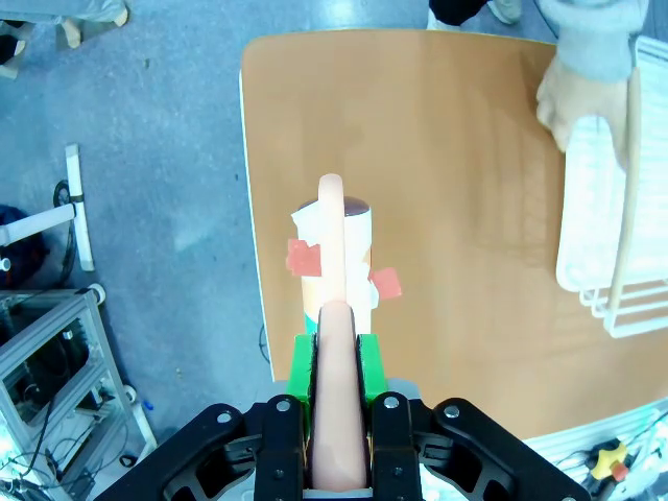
the surface at (x=544, y=272) depth estimate: 17.5 inches
the surface at (x=547, y=113) depth estimate: 14.1 inches
the surface at (x=279, y=39) depth estimate: 15.0 inches
the surface at (x=470, y=415) depth estimate: 4.1 inches
the surface at (x=233, y=350) depth estimate: 60.3 inches
the surface at (x=205, y=118) depth estimate: 50.1 inches
the surface at (x=556, y=418) z-depth: 20.3 inches
